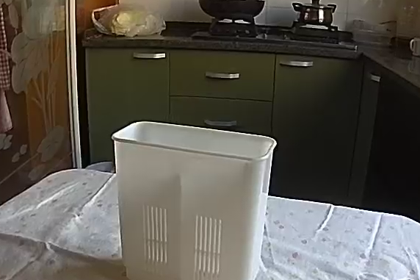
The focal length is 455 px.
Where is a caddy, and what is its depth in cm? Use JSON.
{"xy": [193, 211], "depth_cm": 40.1}
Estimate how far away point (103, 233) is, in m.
0.56
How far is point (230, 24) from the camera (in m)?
2.14
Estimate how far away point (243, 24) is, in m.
2.14
